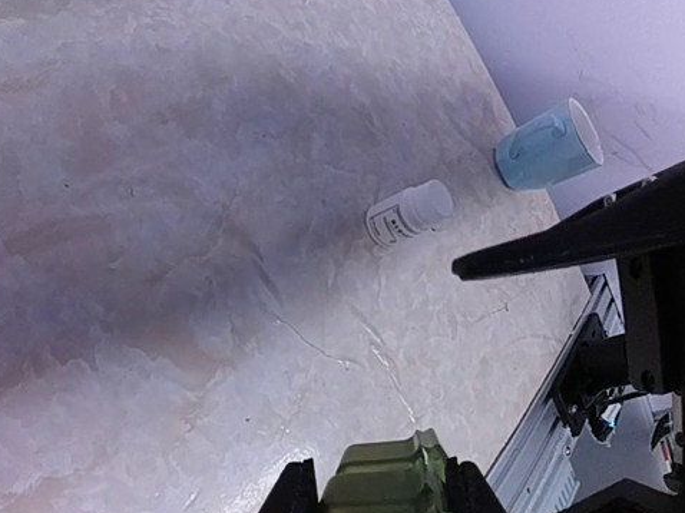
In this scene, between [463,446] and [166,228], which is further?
[463,446]

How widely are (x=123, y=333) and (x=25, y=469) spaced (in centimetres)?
8.3

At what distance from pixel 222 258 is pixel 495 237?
31.7 cm

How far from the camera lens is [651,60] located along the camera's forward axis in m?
0.57

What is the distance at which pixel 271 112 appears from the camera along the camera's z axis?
0.34m

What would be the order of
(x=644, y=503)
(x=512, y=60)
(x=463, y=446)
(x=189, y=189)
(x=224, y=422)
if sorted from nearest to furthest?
1. (x=644, y=503)
2. (x=224, y=422)
3. (x=189, y=189)
4. (x=463, y=446)
5. (x=512, y=60)

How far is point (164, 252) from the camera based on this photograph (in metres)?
0.26

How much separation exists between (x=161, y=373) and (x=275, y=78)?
229mm

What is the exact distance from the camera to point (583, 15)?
0.60 metres

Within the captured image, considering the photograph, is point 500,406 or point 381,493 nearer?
point 381,493

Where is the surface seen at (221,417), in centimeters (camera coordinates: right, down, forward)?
(-6.4, 8.5, 25.4)

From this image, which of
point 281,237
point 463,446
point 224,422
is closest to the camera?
point 224,422

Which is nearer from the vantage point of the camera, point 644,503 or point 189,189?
point 644,503

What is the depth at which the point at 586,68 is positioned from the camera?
629mm

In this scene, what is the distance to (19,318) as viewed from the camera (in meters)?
0.20

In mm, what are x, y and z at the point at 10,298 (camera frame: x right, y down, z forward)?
(-152, 21, 198)

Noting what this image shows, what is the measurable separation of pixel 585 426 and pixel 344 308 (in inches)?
14.69

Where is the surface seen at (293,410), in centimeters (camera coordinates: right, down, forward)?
(-2.9, 8.9, 28.5)

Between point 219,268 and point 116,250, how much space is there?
6.2 cm

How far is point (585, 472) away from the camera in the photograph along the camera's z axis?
0.50 metres

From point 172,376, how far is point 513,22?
0.68 metres

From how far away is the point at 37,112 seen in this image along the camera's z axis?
0.23m

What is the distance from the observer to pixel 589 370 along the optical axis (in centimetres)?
53.4
